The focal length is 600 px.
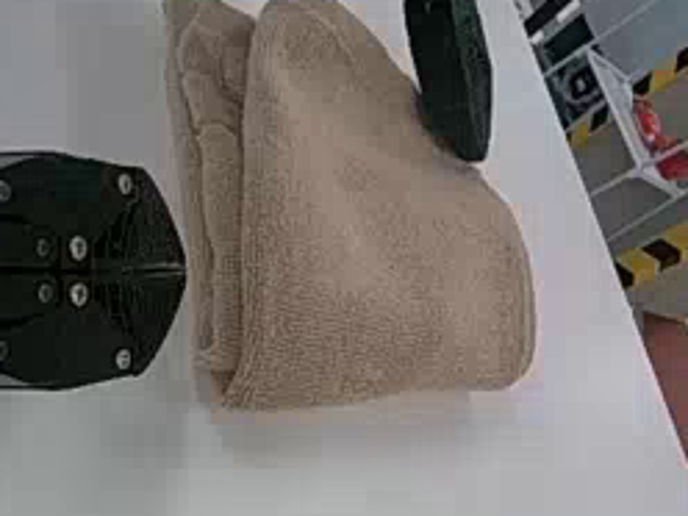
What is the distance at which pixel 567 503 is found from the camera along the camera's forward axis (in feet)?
1.118

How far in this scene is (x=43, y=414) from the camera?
211mm

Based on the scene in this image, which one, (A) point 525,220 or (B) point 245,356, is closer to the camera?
(B) point 245,356

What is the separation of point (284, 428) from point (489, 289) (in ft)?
0.437

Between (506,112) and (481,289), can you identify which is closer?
(481,289)

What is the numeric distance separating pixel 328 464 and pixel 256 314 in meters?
0.081

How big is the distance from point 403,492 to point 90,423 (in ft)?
0.464

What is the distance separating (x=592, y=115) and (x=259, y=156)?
2.485 m

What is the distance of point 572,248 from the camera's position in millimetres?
496

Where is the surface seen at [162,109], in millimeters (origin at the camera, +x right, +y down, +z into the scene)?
(-87, -72, 298)

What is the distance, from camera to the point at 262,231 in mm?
238

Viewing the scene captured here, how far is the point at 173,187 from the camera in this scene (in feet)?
0.918

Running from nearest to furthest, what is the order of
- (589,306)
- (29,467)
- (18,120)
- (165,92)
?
(29,467), (18,120), (165,92), (589,306)

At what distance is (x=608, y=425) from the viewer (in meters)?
0.405

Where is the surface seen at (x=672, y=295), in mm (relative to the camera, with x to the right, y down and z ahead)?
(1369, 156, 2406)

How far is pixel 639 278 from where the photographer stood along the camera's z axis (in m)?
2.171

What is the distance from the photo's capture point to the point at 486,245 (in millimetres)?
332

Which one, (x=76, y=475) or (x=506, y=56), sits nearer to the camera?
(x=76, y=475)

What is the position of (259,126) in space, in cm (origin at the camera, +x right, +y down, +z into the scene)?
(-3.5, -5.6, 25.8)

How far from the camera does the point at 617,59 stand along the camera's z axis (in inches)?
94.37

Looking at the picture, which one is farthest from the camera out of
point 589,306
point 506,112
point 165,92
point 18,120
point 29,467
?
point 506,112

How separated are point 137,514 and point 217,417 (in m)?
0.046
